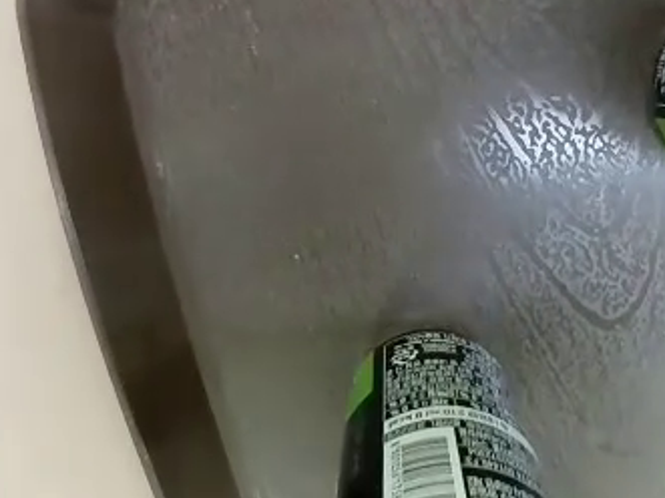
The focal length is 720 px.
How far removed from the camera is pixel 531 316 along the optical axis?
219mm

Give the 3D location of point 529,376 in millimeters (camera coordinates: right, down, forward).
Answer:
(63, 41, 224)

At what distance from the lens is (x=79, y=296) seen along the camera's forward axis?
230mm

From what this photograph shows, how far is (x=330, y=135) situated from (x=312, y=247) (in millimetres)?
34

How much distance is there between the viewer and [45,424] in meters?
0.244

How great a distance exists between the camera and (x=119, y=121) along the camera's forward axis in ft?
0.691

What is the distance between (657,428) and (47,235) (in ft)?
0.706

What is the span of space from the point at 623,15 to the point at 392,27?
67 mm

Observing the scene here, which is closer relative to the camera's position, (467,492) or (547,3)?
(467,492)

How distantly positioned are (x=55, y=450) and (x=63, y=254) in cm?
7.5

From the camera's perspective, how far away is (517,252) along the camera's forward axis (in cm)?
21.4

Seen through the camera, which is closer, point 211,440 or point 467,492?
point 467,492

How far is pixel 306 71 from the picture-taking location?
0.206m

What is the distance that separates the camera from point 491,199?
8.30 inches

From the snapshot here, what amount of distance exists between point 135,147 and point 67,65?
0.033 meters

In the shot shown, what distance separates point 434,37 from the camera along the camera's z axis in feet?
0.658

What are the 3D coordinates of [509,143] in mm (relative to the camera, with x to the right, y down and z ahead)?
(51, -32, 207)

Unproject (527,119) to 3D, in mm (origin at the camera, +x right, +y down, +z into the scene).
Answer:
(56, -39, 204)

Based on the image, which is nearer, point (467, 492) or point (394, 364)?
point (467, 492)

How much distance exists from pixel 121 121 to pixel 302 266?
7.0cm

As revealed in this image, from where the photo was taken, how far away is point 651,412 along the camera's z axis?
0.225m
